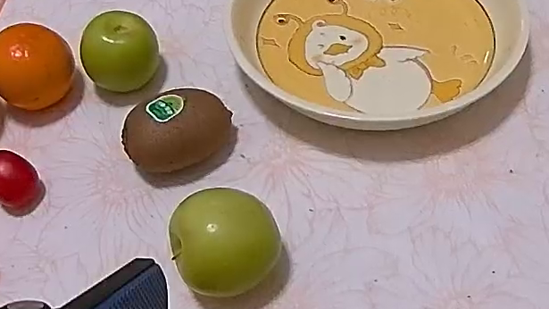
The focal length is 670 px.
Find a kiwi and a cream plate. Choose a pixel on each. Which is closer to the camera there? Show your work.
Kiwi: pixel (178, 129), depth ≈ 36.3 cm
Cream plate: pixel (366, 24), depth ≈ 46.2 cm
Comparison: 36.3 < 46.2
Answer: kiwi
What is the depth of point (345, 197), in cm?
37.6
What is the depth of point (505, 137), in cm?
40.7
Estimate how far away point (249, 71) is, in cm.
39.0
